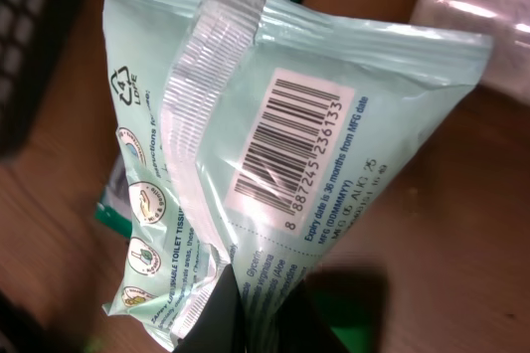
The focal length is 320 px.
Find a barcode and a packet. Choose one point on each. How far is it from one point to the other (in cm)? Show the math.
Barcode: pixel (296, 128), depth ≈ 5.9 cm
Packet: pixel (290, 98), depth ≈ 5.9 cm
Gap across the image ≈ 0.6 cm
Depth gap = 5.9 - 5.9 = 0.0 cm
Distance = √(gap across the image² + depth gap²) = √(0.6² + 0.0²) = 0.6 cm
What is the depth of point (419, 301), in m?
0.232
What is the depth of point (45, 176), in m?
0.405
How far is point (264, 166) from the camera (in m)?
0.062
